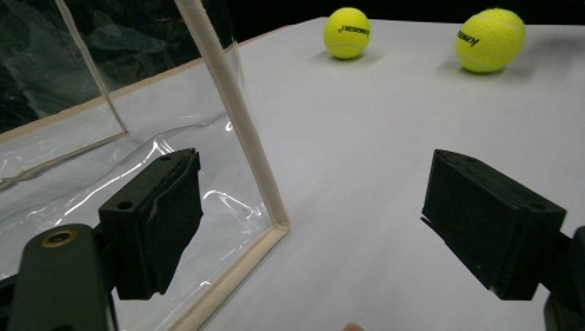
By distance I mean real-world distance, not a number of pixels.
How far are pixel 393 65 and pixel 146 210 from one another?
1.331 feet

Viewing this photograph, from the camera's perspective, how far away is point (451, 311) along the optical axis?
13.9 cm

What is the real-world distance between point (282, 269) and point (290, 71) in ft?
1.05

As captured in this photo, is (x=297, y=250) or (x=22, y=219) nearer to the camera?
(x=297, y=250)

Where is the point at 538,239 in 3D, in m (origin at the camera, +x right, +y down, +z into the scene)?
(0.057, 0.017, 0.069)

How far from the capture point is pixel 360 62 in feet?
1.40

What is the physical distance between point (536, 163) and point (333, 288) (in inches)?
7.17

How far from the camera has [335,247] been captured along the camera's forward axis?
175mm

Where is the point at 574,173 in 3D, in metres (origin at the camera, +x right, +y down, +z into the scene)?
(0.196, 0.005, 0.206)

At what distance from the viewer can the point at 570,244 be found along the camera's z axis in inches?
2.66

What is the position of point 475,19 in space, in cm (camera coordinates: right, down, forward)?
(20.3, -16.2, 33.0)

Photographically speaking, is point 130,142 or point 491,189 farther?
point 130,142

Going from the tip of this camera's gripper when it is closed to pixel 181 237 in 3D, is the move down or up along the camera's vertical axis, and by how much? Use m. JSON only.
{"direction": "down", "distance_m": 0.018}

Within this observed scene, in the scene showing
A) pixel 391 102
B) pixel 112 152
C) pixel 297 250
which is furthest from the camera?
pixel 391 102

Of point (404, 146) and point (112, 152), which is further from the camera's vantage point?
point (112, 152)

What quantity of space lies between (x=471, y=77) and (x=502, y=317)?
298mm

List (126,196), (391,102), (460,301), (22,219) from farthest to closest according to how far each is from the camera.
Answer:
(391,102) → (22,219) → (460,301) → (126,196)

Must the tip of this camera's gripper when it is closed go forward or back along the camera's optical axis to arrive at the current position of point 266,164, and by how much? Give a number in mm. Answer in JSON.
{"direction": "forward", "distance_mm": 56}

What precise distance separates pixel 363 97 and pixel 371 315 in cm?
24.5

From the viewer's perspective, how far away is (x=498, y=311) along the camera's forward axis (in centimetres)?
13.7

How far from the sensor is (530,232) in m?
0.07

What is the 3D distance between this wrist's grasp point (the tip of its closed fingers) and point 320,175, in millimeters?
118

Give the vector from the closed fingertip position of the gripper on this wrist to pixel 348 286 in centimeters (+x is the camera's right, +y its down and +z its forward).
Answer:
(1.9, 6.0, 4.3)

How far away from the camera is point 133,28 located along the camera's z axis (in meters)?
0.26

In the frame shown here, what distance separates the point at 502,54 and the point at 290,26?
444mm

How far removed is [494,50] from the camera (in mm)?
323

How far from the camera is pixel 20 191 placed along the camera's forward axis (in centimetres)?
25.0
